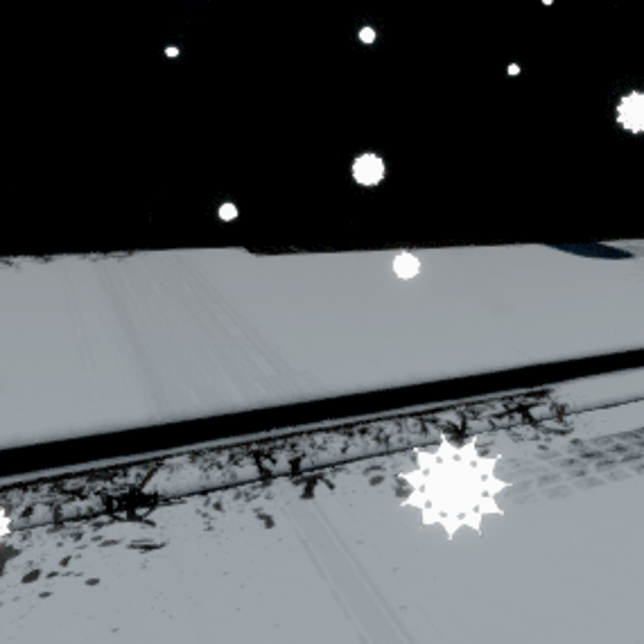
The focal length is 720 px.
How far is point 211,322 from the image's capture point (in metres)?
6.24

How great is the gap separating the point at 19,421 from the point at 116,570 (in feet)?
3.79

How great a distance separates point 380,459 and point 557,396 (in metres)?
1.55

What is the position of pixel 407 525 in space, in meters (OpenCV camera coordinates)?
(0.48, 1.03, 3.95)

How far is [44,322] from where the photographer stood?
6.16 metres

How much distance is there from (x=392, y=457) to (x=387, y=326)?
1751 millimetres

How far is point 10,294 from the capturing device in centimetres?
685

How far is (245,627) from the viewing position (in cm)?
331

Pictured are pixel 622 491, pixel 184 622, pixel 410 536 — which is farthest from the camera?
pixel 622 491

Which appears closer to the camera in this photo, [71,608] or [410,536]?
[71,608]

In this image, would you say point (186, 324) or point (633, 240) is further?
point (633, 240)

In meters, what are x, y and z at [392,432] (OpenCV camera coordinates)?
(0.49, 0.68, 4.78)

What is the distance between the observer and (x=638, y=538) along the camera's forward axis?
376 cm

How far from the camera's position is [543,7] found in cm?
958

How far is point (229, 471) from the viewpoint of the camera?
434 centimetres

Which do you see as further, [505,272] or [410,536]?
[505,272]

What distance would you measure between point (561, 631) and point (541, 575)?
1.14 ft

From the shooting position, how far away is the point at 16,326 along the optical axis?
606 centimetres

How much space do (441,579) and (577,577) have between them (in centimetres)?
65

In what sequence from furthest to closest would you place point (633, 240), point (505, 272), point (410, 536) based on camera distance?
point (633, 240)
point (505, 272)
point (410, 536)

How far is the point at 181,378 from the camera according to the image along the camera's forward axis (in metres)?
5.10

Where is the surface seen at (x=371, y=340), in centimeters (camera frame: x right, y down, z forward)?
(44, 12, 587)

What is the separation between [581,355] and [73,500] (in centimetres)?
361
